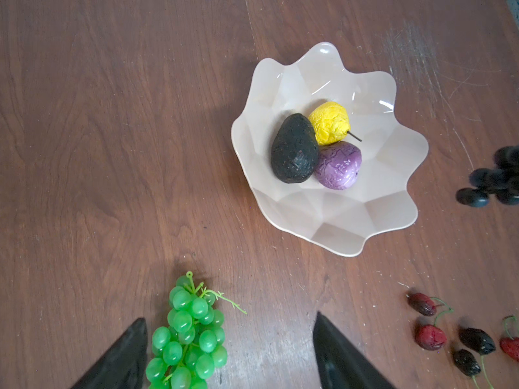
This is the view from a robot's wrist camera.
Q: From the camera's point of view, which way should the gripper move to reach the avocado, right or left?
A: right
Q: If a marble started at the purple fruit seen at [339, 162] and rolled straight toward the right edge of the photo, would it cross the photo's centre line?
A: no
